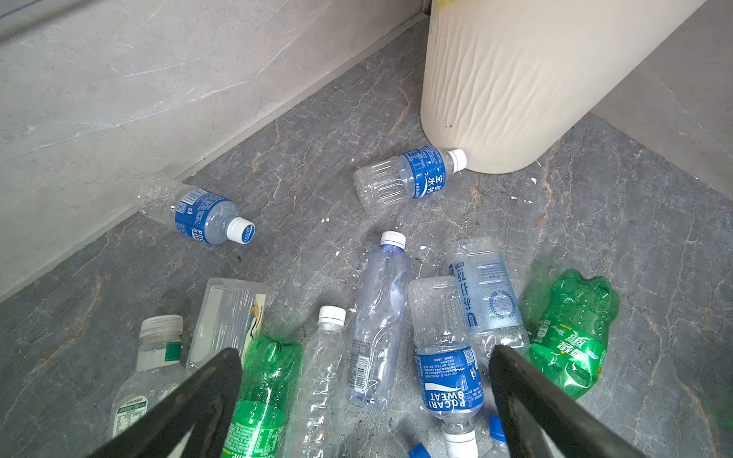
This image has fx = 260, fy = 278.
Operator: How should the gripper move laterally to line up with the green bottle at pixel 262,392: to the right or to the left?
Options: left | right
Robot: left
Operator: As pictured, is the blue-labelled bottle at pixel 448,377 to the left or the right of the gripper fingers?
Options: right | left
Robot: right
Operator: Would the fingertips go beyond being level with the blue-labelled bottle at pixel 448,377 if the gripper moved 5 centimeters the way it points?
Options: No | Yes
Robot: No
